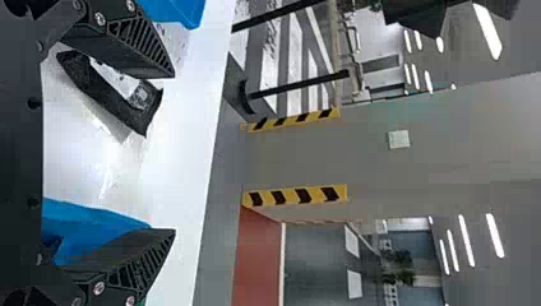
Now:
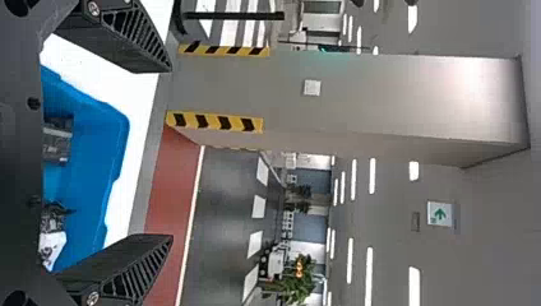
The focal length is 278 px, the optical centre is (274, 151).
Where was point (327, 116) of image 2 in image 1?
[426, 169]
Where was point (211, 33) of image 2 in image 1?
[277, 108]
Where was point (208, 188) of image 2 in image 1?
[295, 268]
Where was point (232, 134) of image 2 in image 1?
[314, 206]
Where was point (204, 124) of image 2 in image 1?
[282, 200]
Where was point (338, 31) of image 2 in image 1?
[402, 82]
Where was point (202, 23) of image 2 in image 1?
[267, 100]
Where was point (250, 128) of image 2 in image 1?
[333, 197]
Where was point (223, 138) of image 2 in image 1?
[305, 212]
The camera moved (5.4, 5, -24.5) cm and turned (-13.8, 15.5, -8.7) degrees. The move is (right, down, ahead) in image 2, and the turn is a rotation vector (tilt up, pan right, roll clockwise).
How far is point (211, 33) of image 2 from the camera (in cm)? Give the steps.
In image 1: (277, 108)
Lens distortion: small
With the camera's turn undone = (277, 108) rotated by (13.8, -15.5, 8.7) degrees = (210, 27)
Disparity in y = 27 − 33 = -6 px, too small to triangulate
Estimated depth ≈ 314.7 cm
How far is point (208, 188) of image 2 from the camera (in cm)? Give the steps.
In image 1: (295, 268)
Lens distortion: small
With the camera's turn undone = (295, 268) rotated by (13.8, -15.5, 8.7) degrees = (208, 193)
Disparity in y = 193 − 188 = 5 px, too small to triangulate
Estimated depth ≈ 358.5 cm
